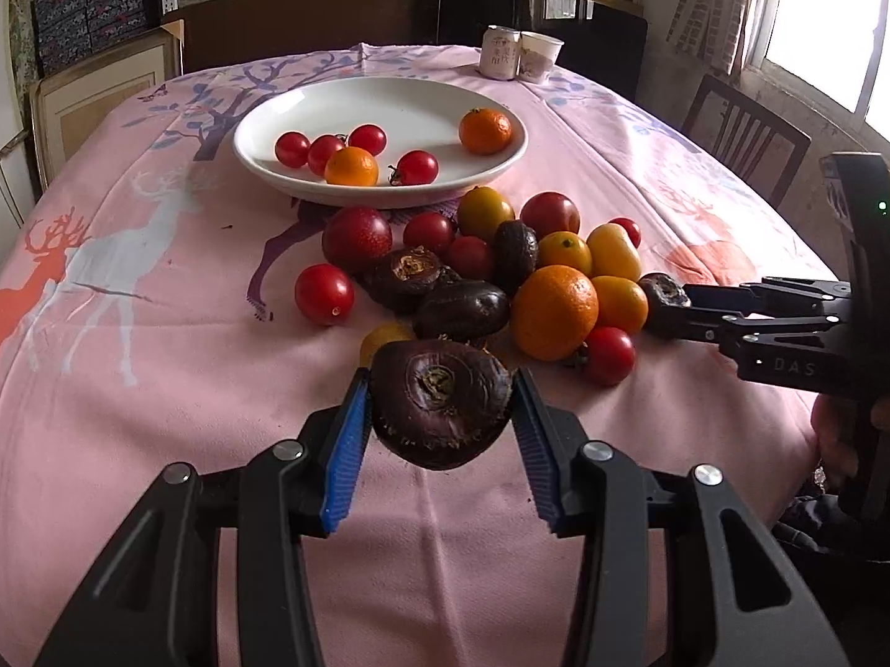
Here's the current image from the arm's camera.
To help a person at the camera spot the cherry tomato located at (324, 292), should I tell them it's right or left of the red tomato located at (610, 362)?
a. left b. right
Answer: a
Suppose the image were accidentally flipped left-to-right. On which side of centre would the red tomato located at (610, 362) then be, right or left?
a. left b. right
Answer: a
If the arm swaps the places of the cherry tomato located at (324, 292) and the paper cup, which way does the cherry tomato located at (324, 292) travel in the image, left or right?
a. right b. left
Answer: a
